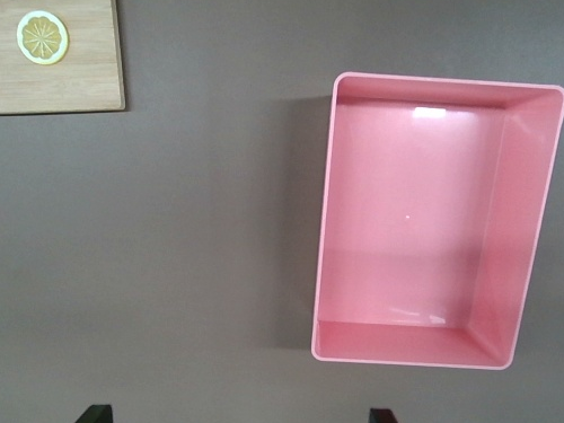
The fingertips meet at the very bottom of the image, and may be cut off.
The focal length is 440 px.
Q1. How far do I shift left or right to line up with the bin at column 439, row 81?
A1. right by 18.5 cm

Q2. Tell me the up/down offset of the bin at column 439, row 81 relative to the end effector's line of sight in the wrist image.
A2. up by 20.7 cm

Q3. Question for the scene: gripper goes 39 cm ahead in its facing direction — is the bin at column 439, row 81 still beyond it? (Y/N)
A3. N

